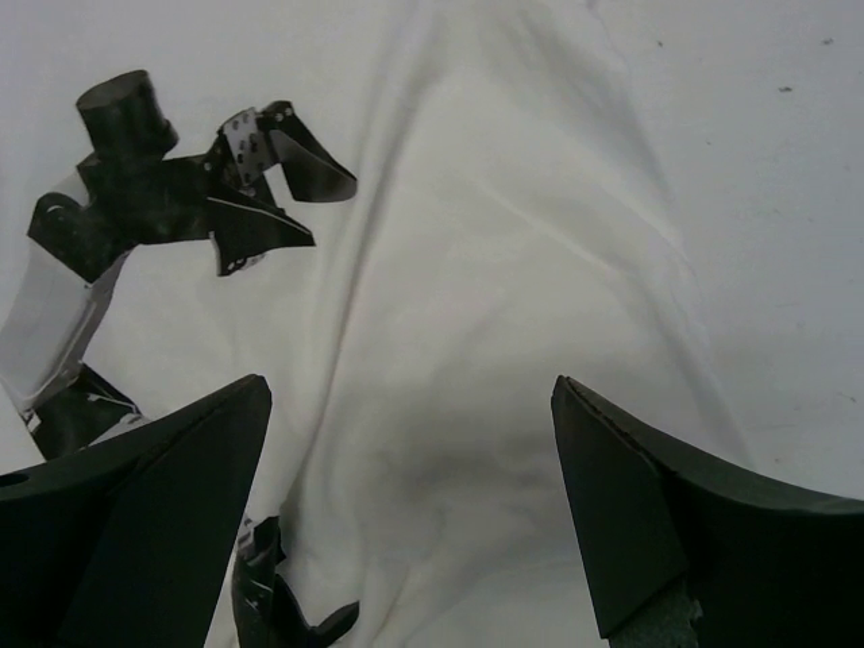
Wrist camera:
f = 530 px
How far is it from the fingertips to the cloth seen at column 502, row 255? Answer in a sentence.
The gap from the gripper tips to the cloth seen at column 502, row 255 is around 9.2 centimetres.
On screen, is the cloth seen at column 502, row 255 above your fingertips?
Yes.
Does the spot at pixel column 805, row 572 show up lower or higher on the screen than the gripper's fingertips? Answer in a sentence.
In the picture, the spot at pixel column 805, row 572 appears lower than the gripper's fingertips.
